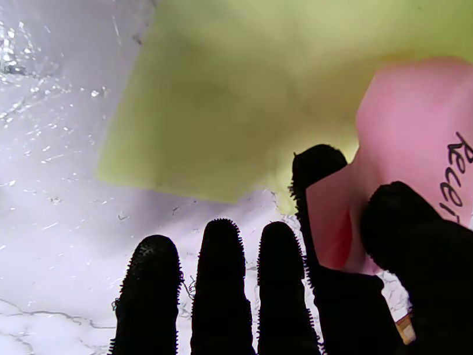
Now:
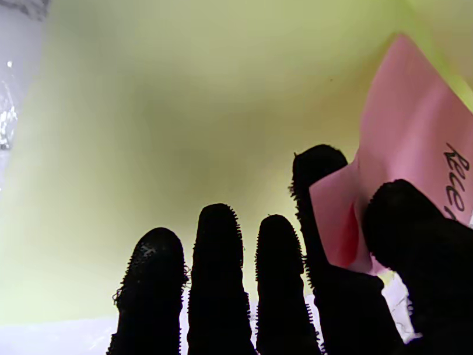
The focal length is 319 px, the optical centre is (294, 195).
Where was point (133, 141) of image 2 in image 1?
[153, 74]
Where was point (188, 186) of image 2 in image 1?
[210, 129]
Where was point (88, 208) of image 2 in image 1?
[104, 146]
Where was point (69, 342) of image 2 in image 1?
[87, 281]
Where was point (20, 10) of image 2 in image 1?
out of view
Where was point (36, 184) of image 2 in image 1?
[48, 116]
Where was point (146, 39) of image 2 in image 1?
out of view
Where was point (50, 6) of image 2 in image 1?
out of view
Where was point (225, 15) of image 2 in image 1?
out of view
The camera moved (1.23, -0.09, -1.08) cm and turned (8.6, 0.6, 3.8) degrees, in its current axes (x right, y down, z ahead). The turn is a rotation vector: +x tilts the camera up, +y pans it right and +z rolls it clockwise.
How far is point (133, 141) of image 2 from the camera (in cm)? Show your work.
In image 1: (153, 74)
Lens distortion: small
Without the rotation = (153, 74) rotated by (-8.6, -0.6, -3.8) degrees = (149, 135)
Parallax in x = 149 - 133 = 16 px
Pixels from centre = 149 - 294 = -145 px
Depth = (focal length * move right - pixels from centre * move ahead) / parallax = (319 * 1.23 - (-145) * (-1.08)) / 16 = (392.37 - 156.6) / 16 = 235.77 / 16 = 14.7 cm
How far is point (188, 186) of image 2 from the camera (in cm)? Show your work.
In image 1: (210, 129)
Lens distortion: small
Without the rotation = (210, 129) rotated by (-8.6, -0.6, -3.8) degrees = (205, 183)
Parallax in x = 205 - 188 = 17 px
Pixels from centre = 205 - 294 = -89 px
Depth = (focal length * move right - pixels from centre * move ahead) / parallax = (319 * 1.23 - (-89) * (-1.08)) / 17 = (392.37 - 96.12) / 17 = 296.25 / 17 = 17.4 cm
